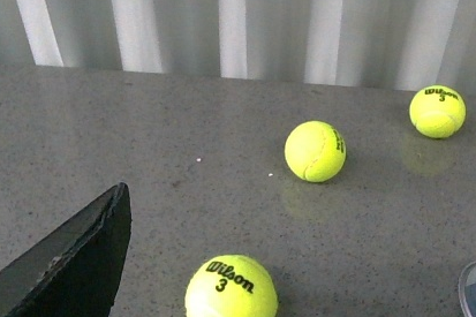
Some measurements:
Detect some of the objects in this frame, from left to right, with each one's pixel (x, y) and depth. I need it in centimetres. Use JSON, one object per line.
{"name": "yellow tennis ball", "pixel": [315, 151], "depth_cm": 48.1}
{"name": "yellow tennis ball", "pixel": [436, 111], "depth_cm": 57.2}

